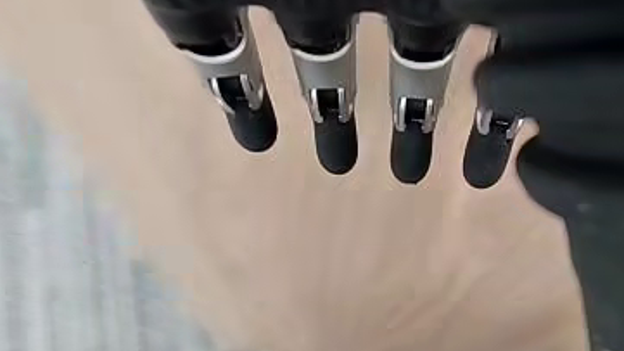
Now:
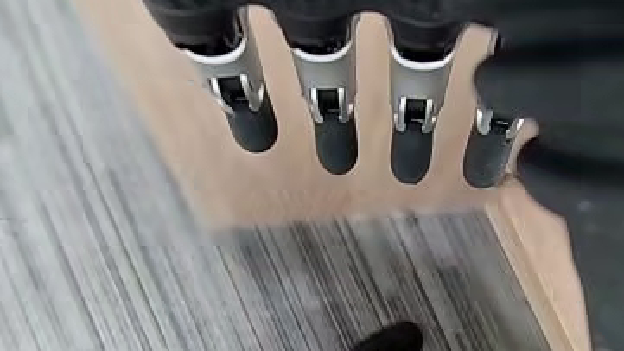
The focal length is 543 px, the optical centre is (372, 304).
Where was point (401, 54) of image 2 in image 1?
on the gripper
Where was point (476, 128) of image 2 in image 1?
on the gripper
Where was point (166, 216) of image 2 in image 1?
[183, 324]
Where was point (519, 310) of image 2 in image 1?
out of view
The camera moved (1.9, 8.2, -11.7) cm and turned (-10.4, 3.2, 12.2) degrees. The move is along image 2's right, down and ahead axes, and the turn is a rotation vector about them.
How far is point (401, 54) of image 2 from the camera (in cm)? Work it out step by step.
In image 1: it moves with the camera, so can't triangulate
Depth by eye: about 13.9 cm
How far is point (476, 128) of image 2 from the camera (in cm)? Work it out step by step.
In image 1: it moves with the camera, so can't triangulate
Depth by eye: about 15.9 cm
